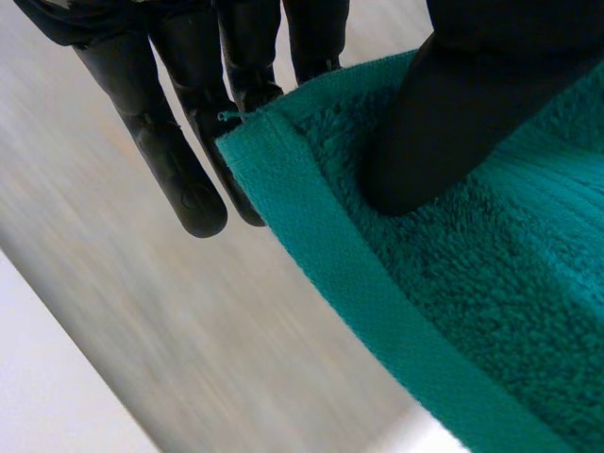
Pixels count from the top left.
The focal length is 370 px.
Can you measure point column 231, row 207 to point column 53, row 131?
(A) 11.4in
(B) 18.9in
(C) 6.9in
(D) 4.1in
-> A
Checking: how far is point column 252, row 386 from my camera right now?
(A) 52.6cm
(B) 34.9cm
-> A
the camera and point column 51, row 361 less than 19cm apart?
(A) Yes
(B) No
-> B
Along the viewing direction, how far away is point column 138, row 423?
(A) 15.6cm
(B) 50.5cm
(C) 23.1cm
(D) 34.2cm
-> B
